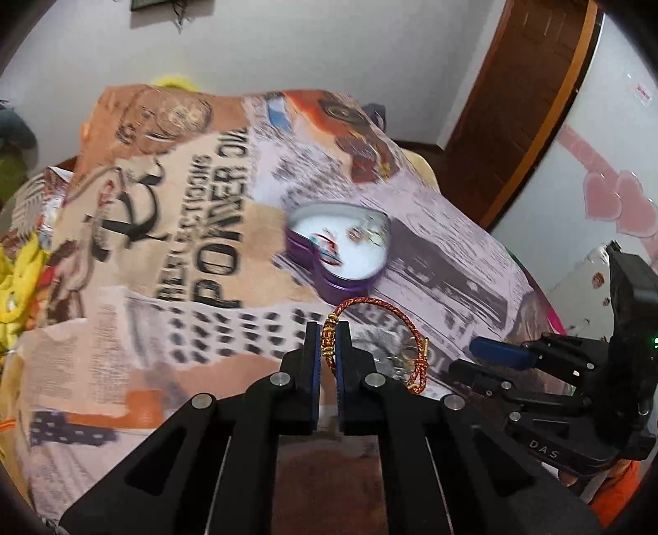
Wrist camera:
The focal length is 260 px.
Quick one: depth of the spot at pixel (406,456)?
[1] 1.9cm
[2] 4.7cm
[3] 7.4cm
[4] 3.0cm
[2]

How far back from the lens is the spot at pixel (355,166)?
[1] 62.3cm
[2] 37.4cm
[2]

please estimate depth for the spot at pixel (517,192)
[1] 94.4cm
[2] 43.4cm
[1]

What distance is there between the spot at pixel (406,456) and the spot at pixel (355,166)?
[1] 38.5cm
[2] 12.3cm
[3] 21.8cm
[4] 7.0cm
[1]

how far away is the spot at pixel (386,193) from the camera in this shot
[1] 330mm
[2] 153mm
[1]

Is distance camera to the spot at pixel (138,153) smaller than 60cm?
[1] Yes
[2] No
[1]

